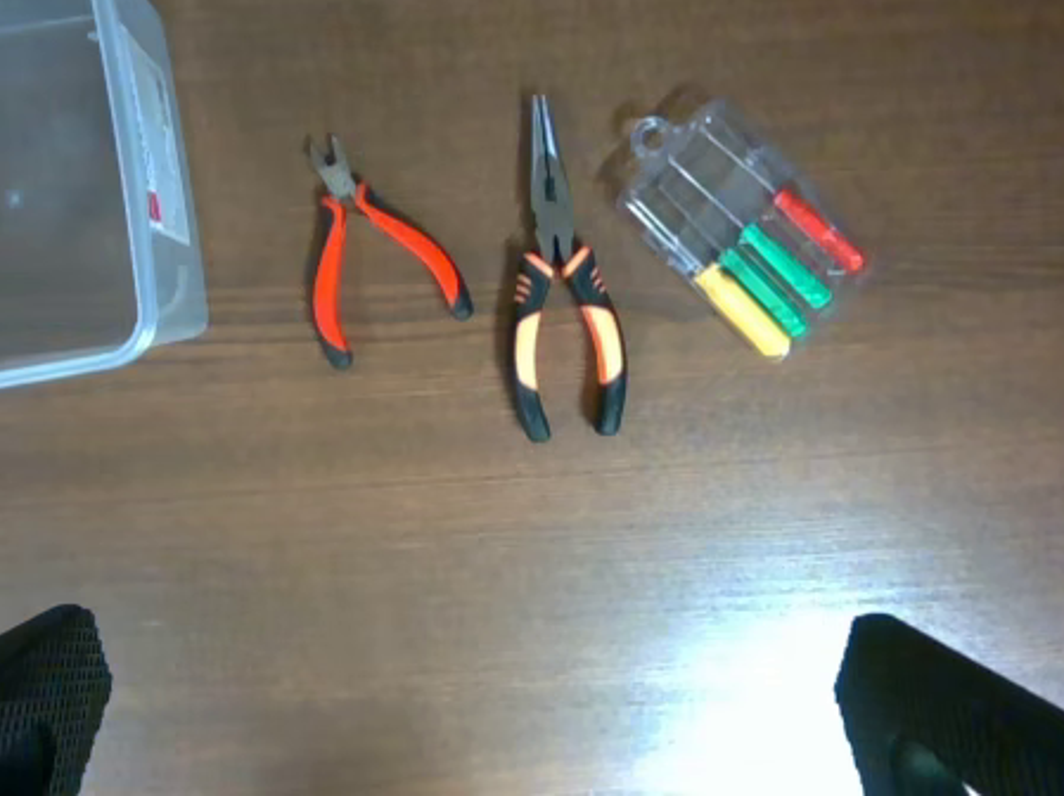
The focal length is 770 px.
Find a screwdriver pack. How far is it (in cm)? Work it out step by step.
Location: (723, 204)
Edge pixels: (637, 125), (831, 313)
Size in pixels = √((831 - 637)² + (313 - 125)²) = 270 px
Actual size ≈ 13.5 cm
Depth = focal length · actual size / size in pixels = 770 · 13.5 / 270 = 38.5 cm
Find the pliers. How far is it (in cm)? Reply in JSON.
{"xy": [560, 259], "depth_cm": 38.1}
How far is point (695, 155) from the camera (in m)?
0.380
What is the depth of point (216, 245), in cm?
38.3
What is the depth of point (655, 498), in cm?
39.0
